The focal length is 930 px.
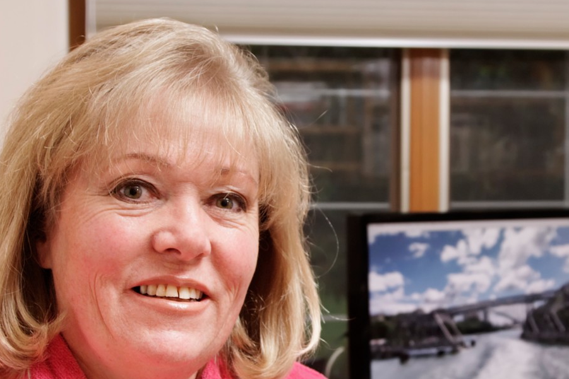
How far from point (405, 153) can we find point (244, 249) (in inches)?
58.9

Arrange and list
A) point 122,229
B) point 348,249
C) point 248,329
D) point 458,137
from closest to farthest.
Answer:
point 122,229 < point 248,329 < point 348,249 < point 458,137

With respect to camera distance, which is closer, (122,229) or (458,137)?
(122,229)

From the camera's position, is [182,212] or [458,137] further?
[458,137]

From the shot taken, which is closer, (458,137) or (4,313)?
(4,313)

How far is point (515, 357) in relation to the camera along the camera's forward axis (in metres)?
1.82

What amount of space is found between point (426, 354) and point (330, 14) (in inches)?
38.0

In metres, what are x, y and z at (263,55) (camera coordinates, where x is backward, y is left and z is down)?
(-2.51, 0.05, -0.35)

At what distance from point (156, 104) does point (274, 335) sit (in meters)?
0.36

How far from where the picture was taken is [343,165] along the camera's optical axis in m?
2.53

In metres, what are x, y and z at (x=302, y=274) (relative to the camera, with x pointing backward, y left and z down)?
(-1.21, -0.02, 0.11)

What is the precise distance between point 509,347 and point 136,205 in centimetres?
106

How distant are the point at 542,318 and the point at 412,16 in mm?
883

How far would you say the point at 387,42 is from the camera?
2330 millimetres

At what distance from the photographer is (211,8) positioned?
2338 millimetres

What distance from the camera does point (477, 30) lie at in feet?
7.70

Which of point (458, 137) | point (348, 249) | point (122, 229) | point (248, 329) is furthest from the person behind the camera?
point (458, 137)

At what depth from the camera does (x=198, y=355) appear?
1020 millimetres

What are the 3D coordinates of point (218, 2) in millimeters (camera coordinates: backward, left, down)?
(-2336, 155, -456)

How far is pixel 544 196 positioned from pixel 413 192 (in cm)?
38

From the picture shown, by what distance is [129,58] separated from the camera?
101 cm

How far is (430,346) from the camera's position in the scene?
175 centimetres

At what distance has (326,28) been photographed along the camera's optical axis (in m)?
2.34
